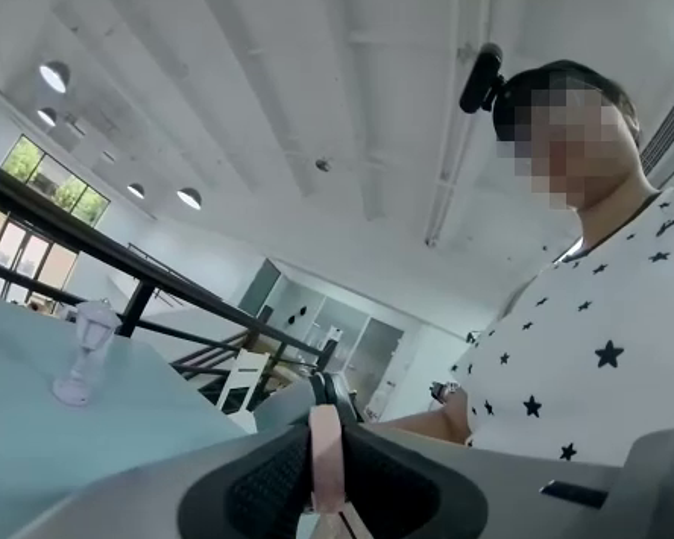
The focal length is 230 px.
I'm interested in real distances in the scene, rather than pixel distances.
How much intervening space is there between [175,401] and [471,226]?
12.082 ft

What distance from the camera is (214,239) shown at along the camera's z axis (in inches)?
208.07

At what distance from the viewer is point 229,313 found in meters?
1.210

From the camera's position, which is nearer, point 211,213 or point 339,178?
point 339,178

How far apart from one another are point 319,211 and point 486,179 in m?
3.212

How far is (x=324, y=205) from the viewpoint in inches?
190.78

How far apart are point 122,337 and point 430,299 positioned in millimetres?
3948

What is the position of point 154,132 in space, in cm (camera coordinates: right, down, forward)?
(-390.9, -322.6, 400.0)

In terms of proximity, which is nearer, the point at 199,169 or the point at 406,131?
the point at 406,131

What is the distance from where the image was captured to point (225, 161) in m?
4.429

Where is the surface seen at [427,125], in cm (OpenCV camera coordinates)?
(100.4, -163.9, 238.0)

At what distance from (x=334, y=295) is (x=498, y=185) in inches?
161.92

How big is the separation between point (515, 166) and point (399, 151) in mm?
1380

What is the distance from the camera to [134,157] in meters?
4.868

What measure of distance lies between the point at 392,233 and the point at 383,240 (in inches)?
9.01

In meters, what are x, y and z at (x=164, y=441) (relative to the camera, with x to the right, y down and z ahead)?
(-0.333, 0.316, 0.293)

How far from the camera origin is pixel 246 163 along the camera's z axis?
4.468 metres

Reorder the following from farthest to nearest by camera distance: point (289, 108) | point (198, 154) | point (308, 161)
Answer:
point (198, 154), point (308, 161), point (289, 108)

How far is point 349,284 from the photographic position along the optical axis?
4159 millimetres

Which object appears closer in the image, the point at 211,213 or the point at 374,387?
the point at 374,387

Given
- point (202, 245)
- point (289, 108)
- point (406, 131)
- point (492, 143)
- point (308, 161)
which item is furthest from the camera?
point (202, 245)

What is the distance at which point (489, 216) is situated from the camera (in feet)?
9.170

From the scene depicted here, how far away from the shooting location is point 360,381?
4.748 metres
